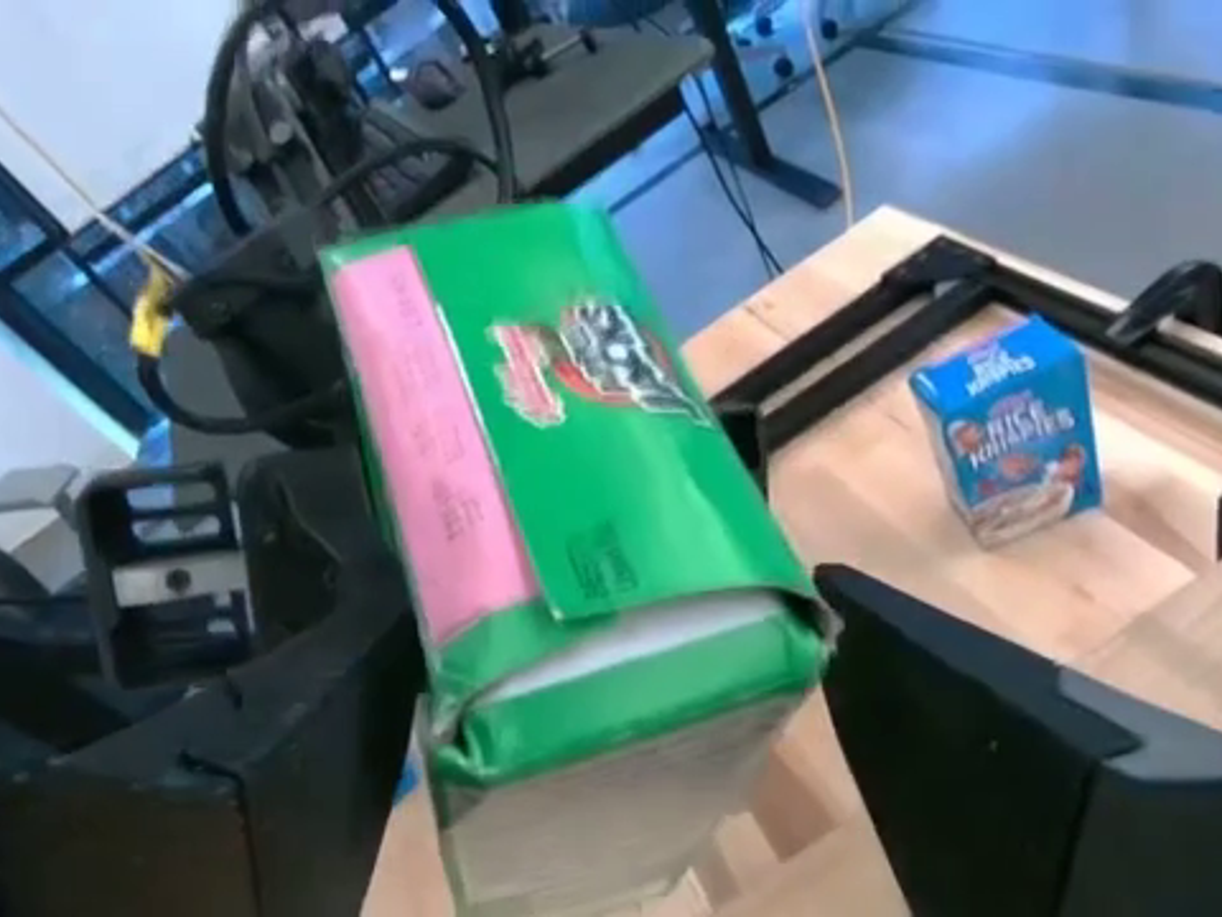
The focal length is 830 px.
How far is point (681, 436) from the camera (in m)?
0.092
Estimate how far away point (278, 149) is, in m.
0.376
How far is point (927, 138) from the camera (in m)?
2.501
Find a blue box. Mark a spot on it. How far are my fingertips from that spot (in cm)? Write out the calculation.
Where the fingertips would meet: at (615, 600), depth ≈ 10.9 cm
Blue box: at (1004, 398), depth ≈ 43.1 cm
Forward = object depth − fingertip depth = 43.1 − 10.9 = 32.2 cm
Right of the fingertips ≈ 23.6 cm
Down from the fingertips ≈ -5.0 cm
Straight-line distance = √(forward² + right² + down²) = √(32.2² + 23.6² + (-5.0)²) = 40.2 cm
